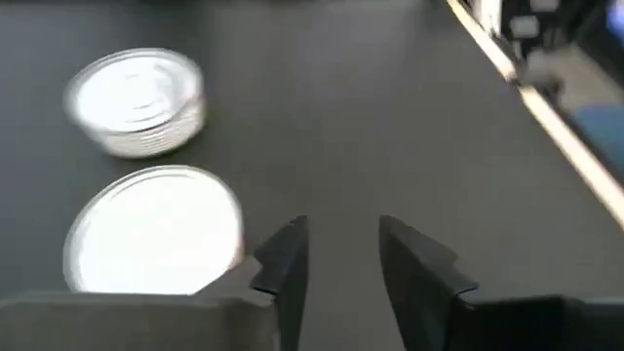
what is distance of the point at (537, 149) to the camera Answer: ~27.2 centimetres
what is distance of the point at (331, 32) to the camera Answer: ~34.0 centimetres
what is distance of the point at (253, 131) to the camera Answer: ~25.6 centimetres
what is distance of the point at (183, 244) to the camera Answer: ~16.6 centimetres
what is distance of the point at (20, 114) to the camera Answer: ~24.4 centimetres
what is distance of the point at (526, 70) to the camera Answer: ~32.4 centimetres
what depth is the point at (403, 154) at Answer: ~25.6 centimetres
